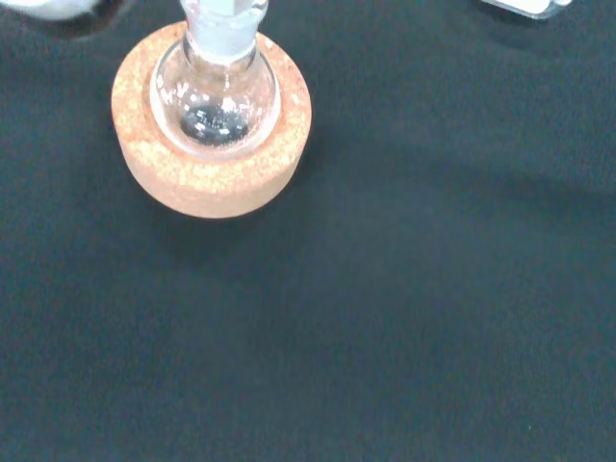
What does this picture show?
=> It shows a clear round glass flask sitting in a cork ring on a dark surface.
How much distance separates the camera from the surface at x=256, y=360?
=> roughly 237 millimeters
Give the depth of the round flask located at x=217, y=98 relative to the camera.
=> roughly 214 millimeters
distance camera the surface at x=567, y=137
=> roughly 297 millimeters
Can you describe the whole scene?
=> A clear glass flask with a round bottom rests in a ring-shaped cork stand near the top left of a dark, cloth-like surface. A blurry rounded object is partly visible in the top left corner, and part of a shiny, pale object shows at the top right. The rest of the surface is empty.
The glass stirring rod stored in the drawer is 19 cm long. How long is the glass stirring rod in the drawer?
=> The glass stirring rod is 19 cm long.
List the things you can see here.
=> A clear glass flask, a cork ring, a dark surface, a blurry rounded object and part of a shiny, pale object.
